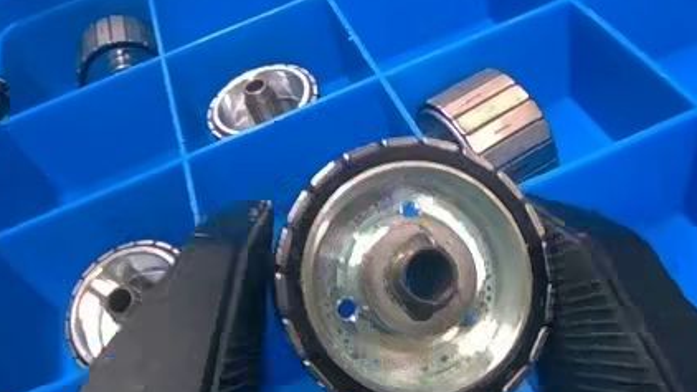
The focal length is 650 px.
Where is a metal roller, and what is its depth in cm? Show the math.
Location: (486, 113)
Opposite edges: (442, 93), (556, 151)
Span in the image = √((556 - 442)² + (151 - 93)²) = 128 px
Actual span ≈ 3.4 cm
Distance = focal length · actual span / span in the image = 650 · 3.4 / 128 = 17.3 cm
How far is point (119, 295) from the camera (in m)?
0.160
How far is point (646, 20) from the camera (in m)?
0.191
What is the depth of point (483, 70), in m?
0.184
